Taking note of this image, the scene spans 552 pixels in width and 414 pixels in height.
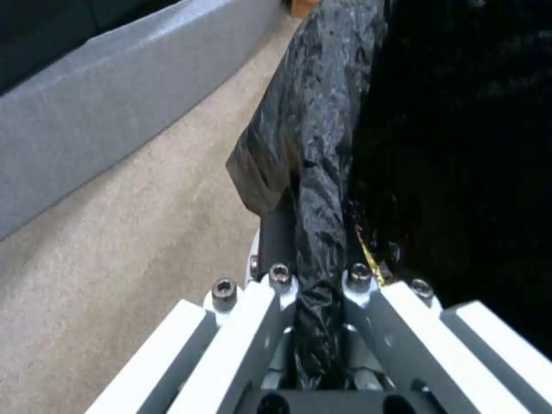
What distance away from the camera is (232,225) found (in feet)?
1.792

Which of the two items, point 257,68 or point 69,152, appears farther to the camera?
point 257,68

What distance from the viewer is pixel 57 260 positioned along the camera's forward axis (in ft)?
1.526

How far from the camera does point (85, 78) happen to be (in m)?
0.455

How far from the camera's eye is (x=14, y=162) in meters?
0.426

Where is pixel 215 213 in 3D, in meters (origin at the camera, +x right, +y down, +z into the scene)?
(-0.120, 0.011, 0.554)

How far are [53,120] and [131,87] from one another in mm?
134

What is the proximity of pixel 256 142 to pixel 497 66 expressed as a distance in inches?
6.56

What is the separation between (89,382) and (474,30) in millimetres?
518

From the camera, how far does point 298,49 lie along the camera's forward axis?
0.128 meters

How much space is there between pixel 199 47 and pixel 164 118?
0.143 m

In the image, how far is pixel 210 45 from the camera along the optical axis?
64.2 cm

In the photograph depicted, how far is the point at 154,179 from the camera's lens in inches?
22.57

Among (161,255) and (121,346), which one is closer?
(121,346)

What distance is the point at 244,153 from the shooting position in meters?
0.163

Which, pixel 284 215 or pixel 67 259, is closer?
pixel 284 215

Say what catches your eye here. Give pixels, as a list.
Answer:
- liner (322, 143)

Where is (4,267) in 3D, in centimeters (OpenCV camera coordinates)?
(-44.1, 7.5, 44.7)
